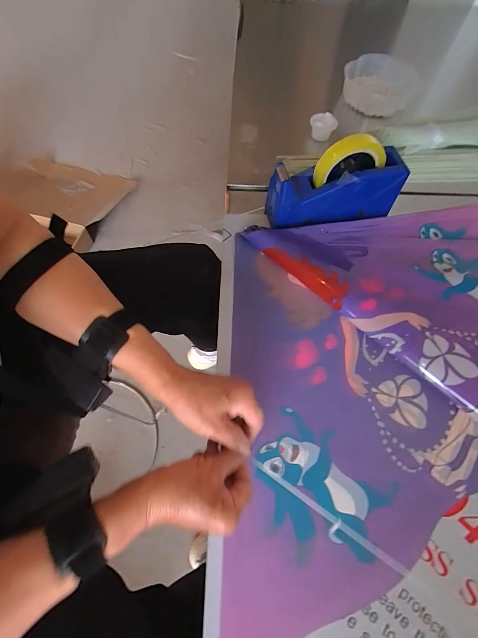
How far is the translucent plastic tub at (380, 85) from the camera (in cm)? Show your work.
Endpoints: (342, 85), (418, 85)
Real size ≈ 16.3 cm
Size in pixels = 418 − 342 = 76 px
Focal length ≈ 290 px
Depth = focal length × real size / size in pixels = 290 × 16.3 / 76 = 62.2 cm
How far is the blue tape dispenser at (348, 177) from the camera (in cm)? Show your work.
Endpoints: (268, 187), (409, 171)
Real size ≈ 22.1 cm
Size in pixels = √((409 − 268)² + (187 − 171)²) = 142 px
Depth = focal length × real size / size in pixels = 290 × 22.1 / 142 = 45.1 cm
